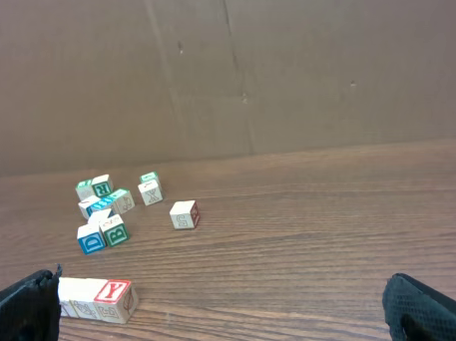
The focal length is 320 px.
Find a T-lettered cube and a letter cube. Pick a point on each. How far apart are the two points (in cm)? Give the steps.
T-lettered cube: at (185, 211), depth: about 45.4 cm
Letter cube: at (114, 227), depth: about 46.0 cm
Gap across the image: about 10.5 cm
Depth gap = 46.0 - 45.4 = 0.6 cm
Straight-line distance = sqrt(gap across the image^2 + depth gap^2) = sqrt(10.5^2 + 0.6^2) = 10.5 cm
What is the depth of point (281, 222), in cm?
43.2
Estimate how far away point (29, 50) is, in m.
0.70
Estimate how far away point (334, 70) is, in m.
0.54
